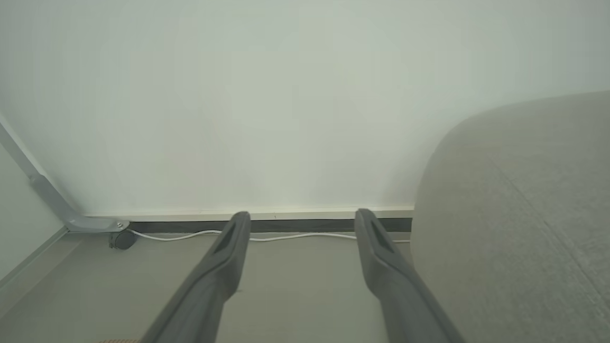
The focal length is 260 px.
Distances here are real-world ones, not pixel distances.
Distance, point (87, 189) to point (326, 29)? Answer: about 79.8 centimetres
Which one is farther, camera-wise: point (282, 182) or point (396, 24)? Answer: point (282, 182)
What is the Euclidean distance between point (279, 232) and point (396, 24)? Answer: about 53.7 centimetres
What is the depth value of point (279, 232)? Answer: about 71.3 centimetres
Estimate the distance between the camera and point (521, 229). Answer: about 18.1 centimetres
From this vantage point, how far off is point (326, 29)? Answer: about 45.3 centimetres
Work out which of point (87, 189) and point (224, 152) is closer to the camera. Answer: point (224, 152)
